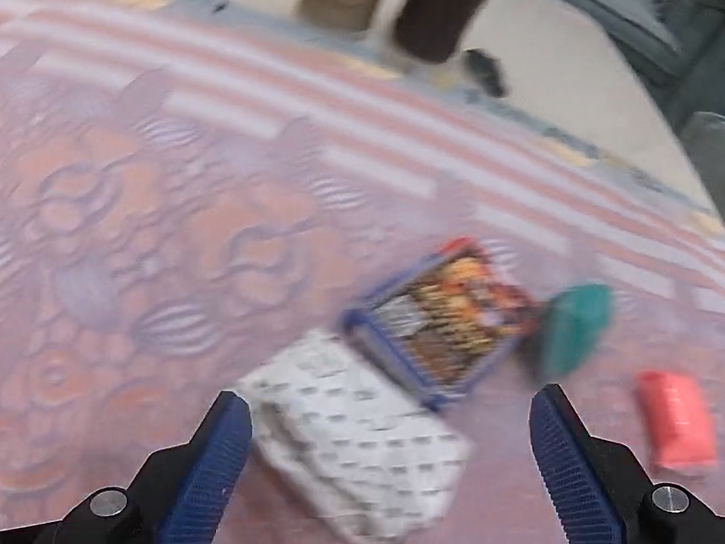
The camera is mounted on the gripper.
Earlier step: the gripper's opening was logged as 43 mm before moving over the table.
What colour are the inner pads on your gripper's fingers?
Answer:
Dark blue
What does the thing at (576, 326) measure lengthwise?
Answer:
5.8 centimeters.
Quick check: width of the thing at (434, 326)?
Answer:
5.9 centimeters.
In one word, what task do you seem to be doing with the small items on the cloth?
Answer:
Picking
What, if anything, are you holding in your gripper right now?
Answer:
I'm not holding anything; my gripper's jaws are open and empty.
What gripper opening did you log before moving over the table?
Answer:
I logged a gripper opening of 43 mm.
